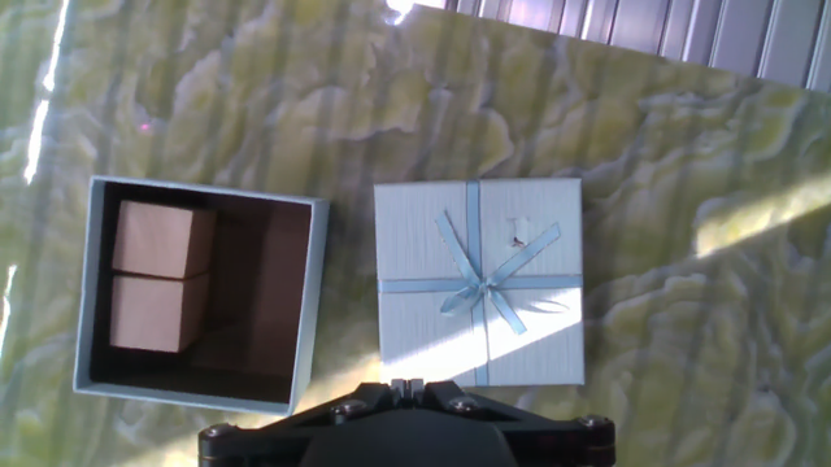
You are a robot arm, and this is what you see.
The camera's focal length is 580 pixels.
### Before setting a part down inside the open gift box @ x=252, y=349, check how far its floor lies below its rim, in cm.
approx. 7 centimeters

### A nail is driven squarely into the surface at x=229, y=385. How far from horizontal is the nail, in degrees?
approx. 4°

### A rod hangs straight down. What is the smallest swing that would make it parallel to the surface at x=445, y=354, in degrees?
approx. 86°

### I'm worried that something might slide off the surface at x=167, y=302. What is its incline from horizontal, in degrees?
approx. 1°

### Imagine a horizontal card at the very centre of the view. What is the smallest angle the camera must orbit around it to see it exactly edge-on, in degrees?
approx. 85°

